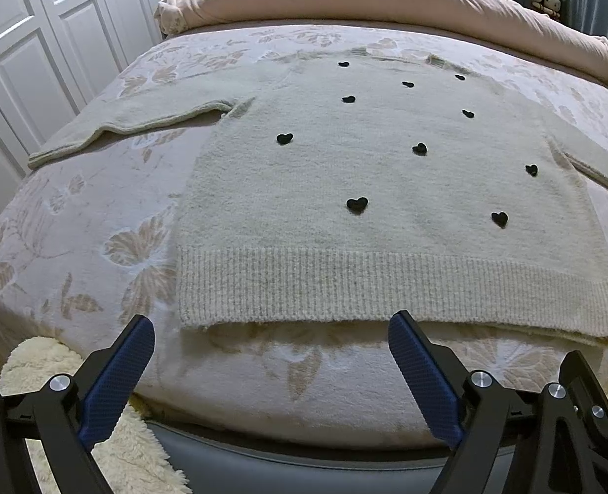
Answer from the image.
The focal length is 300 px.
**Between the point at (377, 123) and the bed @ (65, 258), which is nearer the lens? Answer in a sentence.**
Between the bed @ (65, 258) and the point at (377, 123), the lens is nearest to the bed @ (65, 258).

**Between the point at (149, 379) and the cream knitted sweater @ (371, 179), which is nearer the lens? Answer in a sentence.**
Between the cream knitted sweater @ (371, 179) and the point at (149, 379), the lens is nearest to the point at (149, 379).

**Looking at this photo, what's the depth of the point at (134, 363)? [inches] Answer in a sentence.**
The z-distance from the camera to the point at (134, 363) is 3.4 inches.

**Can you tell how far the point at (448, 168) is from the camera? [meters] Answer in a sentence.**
The depth of the point at (448, 168) is 0.322 meters.

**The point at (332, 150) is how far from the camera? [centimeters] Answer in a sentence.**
From the viewpoint of this photo, the point at (332, 150) is 34.7 centimeters away.

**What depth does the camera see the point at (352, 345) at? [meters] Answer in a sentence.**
Measured from the camera, the point at (352, 345) is 0.221 meters away.

